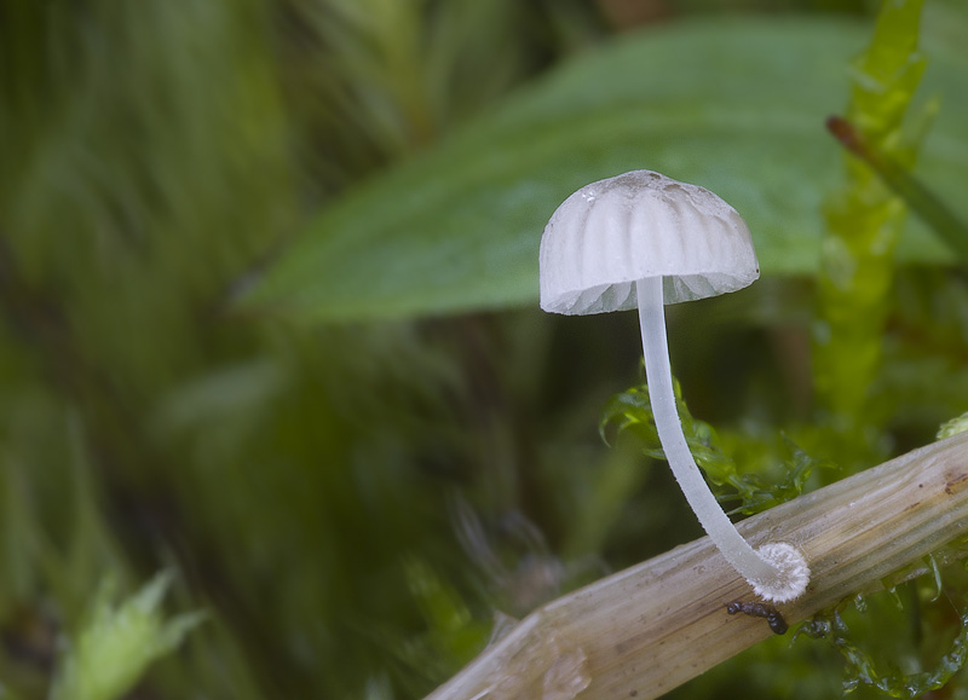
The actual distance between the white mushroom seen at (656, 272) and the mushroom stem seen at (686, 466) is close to 0.006 m.
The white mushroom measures 0.006 m across.
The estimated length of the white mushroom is 0.012 m.
